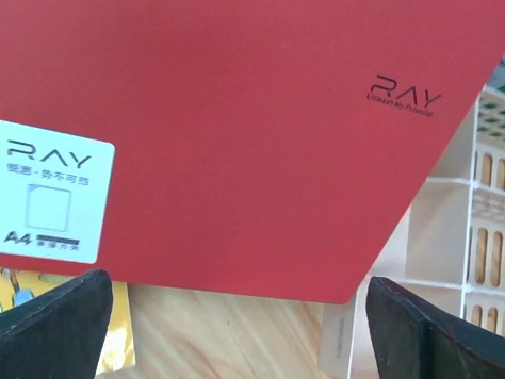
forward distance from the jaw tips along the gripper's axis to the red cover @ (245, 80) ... 10.5 cm
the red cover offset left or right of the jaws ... right: 0.1 cm
